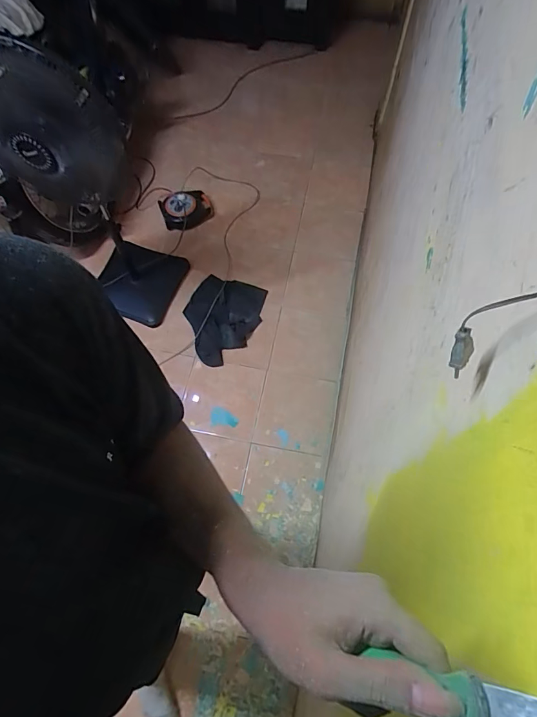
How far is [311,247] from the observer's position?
185.8 cm

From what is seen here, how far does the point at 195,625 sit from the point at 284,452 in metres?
0.614

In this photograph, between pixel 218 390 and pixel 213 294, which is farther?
pixel 213 294

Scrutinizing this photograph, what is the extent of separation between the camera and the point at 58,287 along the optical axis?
0.759 ft

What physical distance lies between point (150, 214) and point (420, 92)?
1.180 m

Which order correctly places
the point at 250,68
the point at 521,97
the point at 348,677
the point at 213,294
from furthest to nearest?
the point at 250,68
the point at 213,294
the point at 521,97
the point at 348,677

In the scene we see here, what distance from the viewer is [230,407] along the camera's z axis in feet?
5.081

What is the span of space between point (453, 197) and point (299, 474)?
1.092m

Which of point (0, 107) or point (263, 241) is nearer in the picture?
point (0, 107)

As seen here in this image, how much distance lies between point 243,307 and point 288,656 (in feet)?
5.044

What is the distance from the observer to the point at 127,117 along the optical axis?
1773mm

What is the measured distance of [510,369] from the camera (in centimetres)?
36.4

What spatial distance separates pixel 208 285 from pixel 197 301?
0.096 metres

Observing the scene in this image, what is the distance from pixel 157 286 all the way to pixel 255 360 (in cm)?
53.7

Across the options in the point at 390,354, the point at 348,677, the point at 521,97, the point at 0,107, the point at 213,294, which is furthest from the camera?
the point at 213,294

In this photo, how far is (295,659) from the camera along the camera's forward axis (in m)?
0.235

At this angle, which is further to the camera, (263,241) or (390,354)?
(263,241)

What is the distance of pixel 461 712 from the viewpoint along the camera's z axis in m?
0.206

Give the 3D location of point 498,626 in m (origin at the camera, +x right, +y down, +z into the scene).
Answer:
(0.170, 0.198, 0.304)

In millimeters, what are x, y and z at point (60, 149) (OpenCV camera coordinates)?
(-485, -488, 962)

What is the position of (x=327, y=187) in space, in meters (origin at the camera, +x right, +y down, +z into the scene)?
(0.279, -0.811, 1.946)

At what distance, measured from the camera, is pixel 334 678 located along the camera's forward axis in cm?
22.4

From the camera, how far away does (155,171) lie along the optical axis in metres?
1.907
